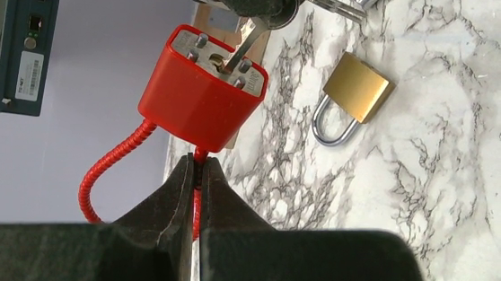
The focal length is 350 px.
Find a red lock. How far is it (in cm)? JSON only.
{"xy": [200, 103], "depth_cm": 10.7}
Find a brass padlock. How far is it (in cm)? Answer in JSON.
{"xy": [355, 85], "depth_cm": 36.4}
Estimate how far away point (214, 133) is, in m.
0.115
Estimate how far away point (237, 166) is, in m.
0.544
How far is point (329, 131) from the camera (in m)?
0.407
